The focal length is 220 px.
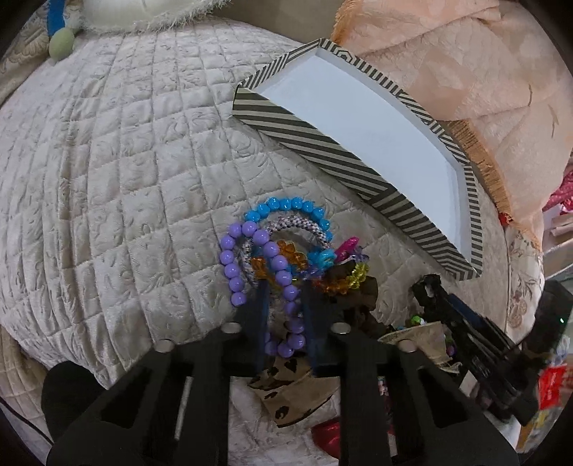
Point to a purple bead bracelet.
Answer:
[282,276]

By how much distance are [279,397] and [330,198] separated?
0.506ft

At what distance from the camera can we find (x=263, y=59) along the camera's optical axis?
0.734 ft

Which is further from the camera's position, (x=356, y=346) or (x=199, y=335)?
(x=199, y=335)

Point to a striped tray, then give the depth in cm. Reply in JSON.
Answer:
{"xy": [322, 143], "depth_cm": 15.7}

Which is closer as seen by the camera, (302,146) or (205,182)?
(205,182)

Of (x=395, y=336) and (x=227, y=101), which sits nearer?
(x=395, y=336)

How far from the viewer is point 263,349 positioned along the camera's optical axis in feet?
0.226

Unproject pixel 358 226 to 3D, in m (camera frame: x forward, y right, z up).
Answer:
(0.182, 0.064, 0.008)

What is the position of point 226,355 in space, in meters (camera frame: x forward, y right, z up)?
(0.064, -0.019, -0.040)

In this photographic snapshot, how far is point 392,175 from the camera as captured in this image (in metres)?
0.216

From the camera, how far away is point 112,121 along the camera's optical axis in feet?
0.442

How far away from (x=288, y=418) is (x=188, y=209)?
0.493 ft

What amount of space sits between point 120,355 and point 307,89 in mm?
302

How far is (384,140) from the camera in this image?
0.764 ft

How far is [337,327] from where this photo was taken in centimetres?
7.6

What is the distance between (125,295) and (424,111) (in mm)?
423

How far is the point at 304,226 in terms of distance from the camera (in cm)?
14.1

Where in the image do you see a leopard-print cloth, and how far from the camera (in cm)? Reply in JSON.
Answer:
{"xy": [286, 390], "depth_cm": 11.1}

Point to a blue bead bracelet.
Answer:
(286, 206)

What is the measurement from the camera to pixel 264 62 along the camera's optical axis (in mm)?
222
